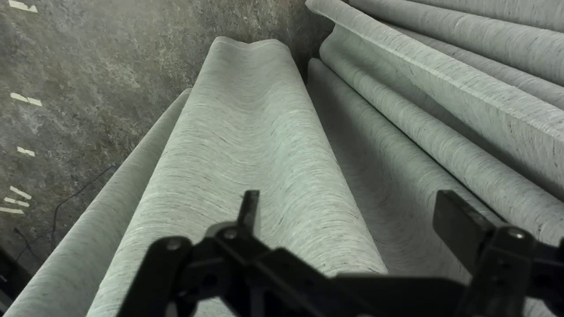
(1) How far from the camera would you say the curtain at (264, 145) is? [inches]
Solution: 23.8 in.
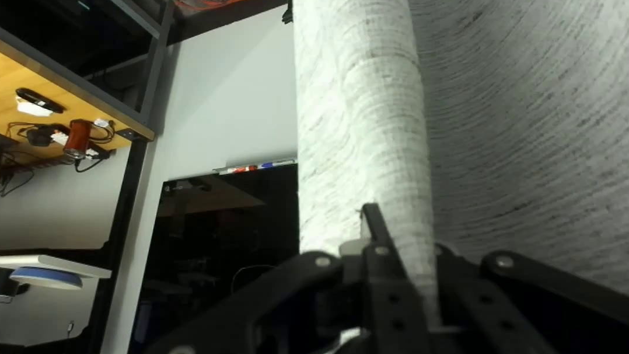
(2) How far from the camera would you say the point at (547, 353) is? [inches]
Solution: 3.1 in.
